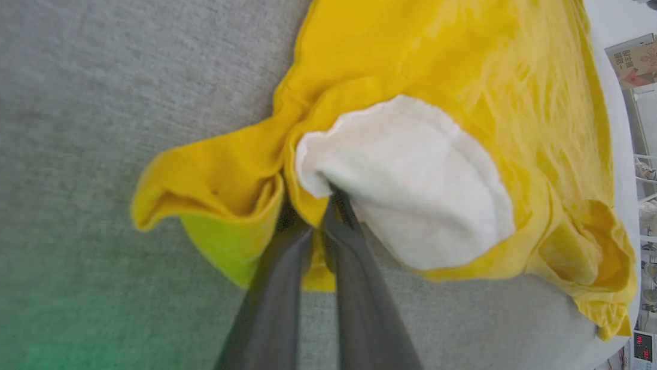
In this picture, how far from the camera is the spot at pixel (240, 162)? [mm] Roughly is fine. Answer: 78
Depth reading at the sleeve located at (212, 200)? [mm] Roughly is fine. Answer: 72
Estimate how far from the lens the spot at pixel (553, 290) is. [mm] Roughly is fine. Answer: 234
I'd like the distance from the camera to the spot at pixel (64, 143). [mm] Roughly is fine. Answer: 59
